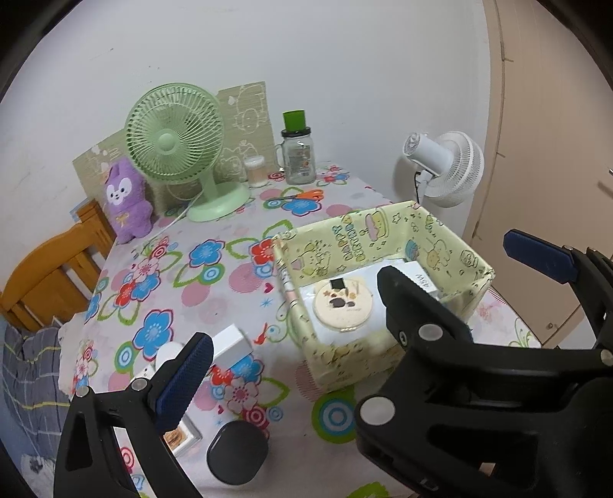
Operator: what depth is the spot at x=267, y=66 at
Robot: 44.5cm from the camera.
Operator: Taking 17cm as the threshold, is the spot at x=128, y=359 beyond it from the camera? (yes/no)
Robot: yes
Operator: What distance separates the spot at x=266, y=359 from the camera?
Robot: 25.6cm or so.
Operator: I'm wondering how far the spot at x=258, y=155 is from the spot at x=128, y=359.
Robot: The distance is about 55.3cm.
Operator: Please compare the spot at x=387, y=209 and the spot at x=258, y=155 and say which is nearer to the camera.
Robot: Looks like the spot at x=387, y=209.
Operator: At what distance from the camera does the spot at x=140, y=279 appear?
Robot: That's 38.1cm.
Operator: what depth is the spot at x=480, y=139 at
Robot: It's roughly 81.5cm from the lens.
